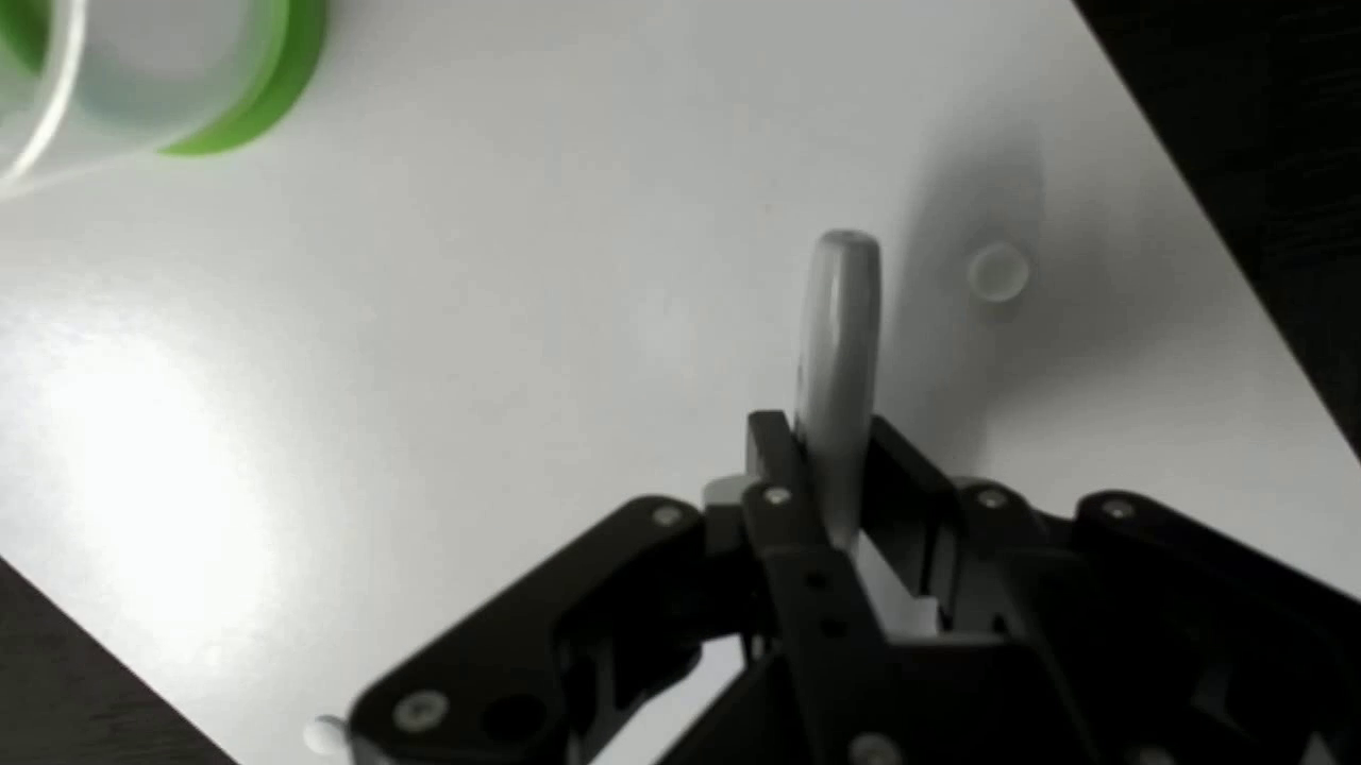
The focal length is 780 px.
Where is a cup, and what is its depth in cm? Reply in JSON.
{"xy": [160, 80], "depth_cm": 16.7}
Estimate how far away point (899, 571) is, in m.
0.139
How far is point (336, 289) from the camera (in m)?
0.183
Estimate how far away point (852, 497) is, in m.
0.150
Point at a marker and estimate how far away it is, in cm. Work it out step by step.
Position in the image: (840, 329)
Opposite edges: (797, 385), (873, 393)
Span in the image = sqrt((873 - 797)^2 + (393 - 385)^2) = 76 px
Physical span ≈ 1.4 cm
Distance from the camera = focal length * physical span / span in the image = 780 * 1.4 / 76 = 14.4 cm
